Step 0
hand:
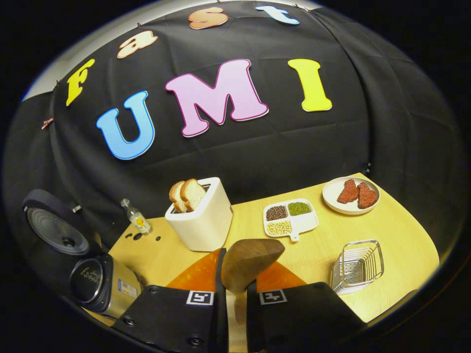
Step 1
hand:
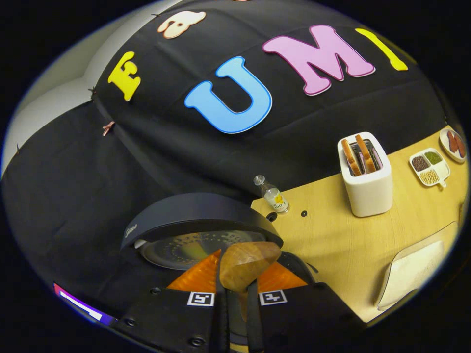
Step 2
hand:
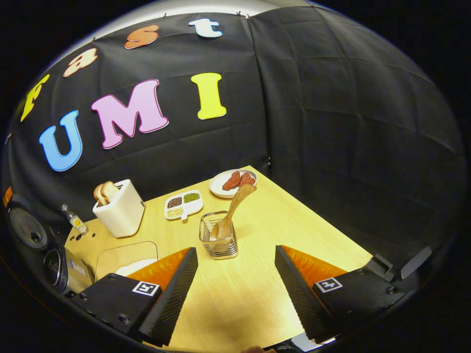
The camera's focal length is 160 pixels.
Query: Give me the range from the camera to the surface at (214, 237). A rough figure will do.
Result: The surface at (214, 237) is at a depth of 33 cm.
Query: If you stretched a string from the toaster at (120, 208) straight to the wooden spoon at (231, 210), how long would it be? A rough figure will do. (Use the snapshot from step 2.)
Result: The estimated distance from the wooden spoon at (231, 210) to the toaster at (120, 208) is 40 cm.
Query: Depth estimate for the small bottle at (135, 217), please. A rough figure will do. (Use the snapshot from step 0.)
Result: The small bottle at (135, 217) is at a depth of 51 cm.
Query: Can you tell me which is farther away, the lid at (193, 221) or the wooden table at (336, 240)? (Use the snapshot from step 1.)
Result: Between the lid at (193, 221) and the wooden table at (336, 240), the object deeper in the scene is the wooden table.
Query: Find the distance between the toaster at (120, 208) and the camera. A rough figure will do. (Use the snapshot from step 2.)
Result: The camera is separated from the toaster at (120, 208) by 42 cm.
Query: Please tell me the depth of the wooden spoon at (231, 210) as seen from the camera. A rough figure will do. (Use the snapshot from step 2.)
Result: The estimated depth of the wooden spoon at (231, 210) from the camera is 31 cm.
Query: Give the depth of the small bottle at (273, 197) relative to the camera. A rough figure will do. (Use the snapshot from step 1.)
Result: The camera sees the small bottle at (273, 197) at a depth of 55 cm.
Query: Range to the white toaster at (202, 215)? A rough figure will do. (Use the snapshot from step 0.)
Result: The camera sees the white toaster at (202, 215) at a depth of 36 cm.
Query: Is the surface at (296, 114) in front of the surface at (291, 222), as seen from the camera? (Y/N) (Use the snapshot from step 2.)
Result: N
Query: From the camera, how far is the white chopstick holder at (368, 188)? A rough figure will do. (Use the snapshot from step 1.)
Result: The white chopstick holder at (368, 188) lies at roughly 26 cm from the camera.
